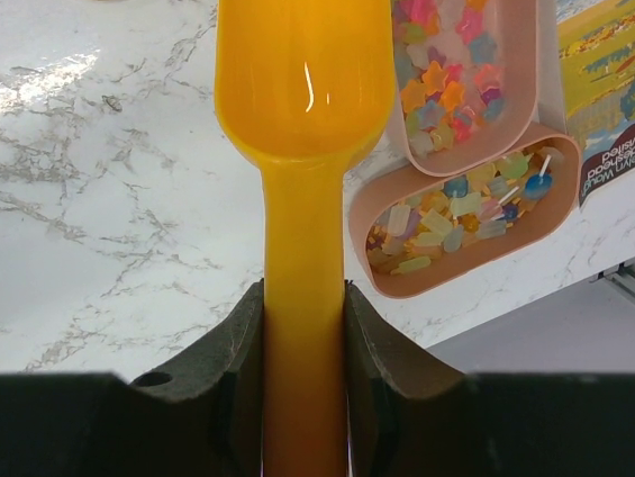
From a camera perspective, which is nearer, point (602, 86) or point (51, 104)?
point (51, 104)

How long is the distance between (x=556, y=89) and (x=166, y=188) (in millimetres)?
296

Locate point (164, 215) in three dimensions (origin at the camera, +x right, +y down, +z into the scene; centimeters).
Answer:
(-11.1, -1.7, 31.6)

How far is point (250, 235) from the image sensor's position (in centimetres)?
34.6

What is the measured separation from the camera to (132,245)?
32.1cm

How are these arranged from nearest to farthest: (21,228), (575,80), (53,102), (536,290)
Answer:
(53,102)
(21,228)
(575,80)
(536,290)

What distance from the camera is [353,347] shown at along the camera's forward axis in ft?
0.324

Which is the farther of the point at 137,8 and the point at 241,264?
the point at 241,264

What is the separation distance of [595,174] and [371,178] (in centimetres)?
20.7

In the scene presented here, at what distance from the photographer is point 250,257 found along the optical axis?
1.172ft

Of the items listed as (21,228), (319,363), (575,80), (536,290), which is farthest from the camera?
(536,290)

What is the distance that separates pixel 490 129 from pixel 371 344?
28.4 cm

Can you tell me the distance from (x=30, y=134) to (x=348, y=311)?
0.248 m

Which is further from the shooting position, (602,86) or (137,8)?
(602,86)

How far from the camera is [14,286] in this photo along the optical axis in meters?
0.311

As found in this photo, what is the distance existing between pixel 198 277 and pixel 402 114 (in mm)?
201

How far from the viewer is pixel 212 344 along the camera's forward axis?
0.092 metres

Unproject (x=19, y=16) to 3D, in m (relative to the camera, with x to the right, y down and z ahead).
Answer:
(-0.159, -0.119, 0.229)

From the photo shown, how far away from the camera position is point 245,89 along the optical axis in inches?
5.50

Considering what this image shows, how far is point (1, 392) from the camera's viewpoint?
33 millimetres

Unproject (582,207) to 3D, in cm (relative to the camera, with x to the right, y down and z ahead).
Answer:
(23.8, -2.8, 39.3)

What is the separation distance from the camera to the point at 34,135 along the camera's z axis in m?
0.262

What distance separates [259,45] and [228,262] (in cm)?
23.5
